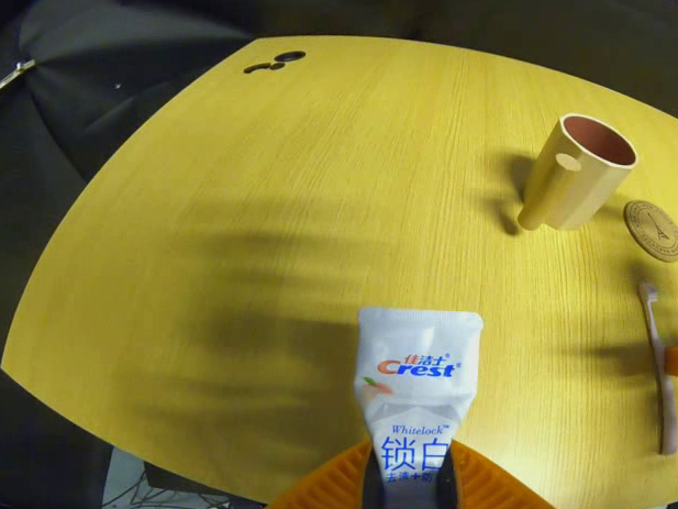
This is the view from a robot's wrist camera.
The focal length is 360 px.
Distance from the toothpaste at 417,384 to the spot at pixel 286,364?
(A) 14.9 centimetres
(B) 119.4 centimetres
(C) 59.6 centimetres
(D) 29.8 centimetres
A
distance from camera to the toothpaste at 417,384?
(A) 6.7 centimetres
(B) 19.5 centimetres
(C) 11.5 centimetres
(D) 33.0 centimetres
C
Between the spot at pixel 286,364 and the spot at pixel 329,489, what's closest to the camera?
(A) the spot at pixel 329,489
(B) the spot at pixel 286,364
A
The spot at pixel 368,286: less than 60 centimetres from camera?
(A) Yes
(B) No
A
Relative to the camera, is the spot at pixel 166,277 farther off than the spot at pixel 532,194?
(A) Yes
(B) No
A
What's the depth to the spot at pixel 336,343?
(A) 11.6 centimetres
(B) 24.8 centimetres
B
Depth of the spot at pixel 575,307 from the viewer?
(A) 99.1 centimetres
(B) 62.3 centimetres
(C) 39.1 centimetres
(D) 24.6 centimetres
D
